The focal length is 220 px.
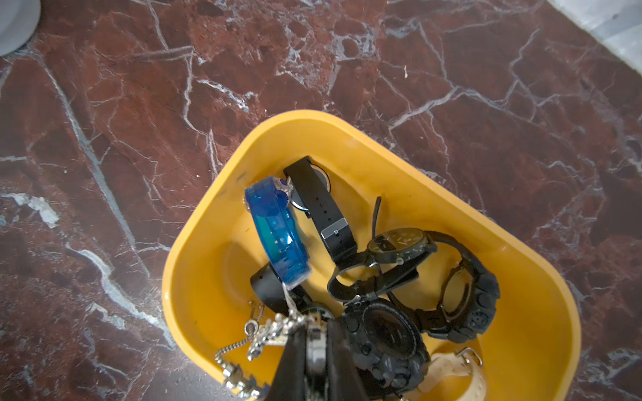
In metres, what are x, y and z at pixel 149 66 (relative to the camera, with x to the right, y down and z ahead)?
(-0.157, -0.121, 0.217)

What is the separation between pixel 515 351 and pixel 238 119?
11.22 inches

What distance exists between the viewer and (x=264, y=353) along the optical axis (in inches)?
6.43

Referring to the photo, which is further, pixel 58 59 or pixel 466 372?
pixel 58 59

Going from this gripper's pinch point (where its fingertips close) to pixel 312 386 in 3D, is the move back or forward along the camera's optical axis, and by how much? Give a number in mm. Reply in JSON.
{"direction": "back", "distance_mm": 23}

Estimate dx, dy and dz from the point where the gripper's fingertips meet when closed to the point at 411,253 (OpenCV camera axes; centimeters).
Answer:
(6.1, -2.0, 4.7)

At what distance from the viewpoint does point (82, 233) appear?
7.87 inches

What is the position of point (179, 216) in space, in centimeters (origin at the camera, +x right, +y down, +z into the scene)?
(-12.1, 1.2, 20.4)

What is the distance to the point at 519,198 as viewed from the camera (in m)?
0.216

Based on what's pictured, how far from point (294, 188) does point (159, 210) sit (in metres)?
0.124

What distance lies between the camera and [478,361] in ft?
0.578

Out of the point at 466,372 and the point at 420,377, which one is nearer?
the point at 420,377

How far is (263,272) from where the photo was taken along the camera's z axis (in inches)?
6.77

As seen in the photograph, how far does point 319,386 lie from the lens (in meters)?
0.072

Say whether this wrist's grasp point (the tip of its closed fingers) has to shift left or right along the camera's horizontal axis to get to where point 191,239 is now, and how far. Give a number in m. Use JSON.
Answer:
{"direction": "left", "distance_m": 0.077}

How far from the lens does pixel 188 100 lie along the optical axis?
8.45 inches

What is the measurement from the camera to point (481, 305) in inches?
5.84

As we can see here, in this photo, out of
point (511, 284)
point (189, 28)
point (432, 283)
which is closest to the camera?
point (511, 284)

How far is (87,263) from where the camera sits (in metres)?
0.198

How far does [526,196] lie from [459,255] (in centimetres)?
9.2

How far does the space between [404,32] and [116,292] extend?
0.352 m

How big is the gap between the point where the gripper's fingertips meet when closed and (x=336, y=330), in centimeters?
1.4

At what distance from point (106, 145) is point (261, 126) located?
169mm

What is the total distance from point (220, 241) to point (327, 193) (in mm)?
94

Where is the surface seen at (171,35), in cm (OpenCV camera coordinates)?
(-13.8, -15.2, 22.0)

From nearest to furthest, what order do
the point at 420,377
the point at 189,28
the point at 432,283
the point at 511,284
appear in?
the point at 420,377
the point at 511,284
the point at 432,283
the point at 189,28

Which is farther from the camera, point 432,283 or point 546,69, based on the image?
point 546,69
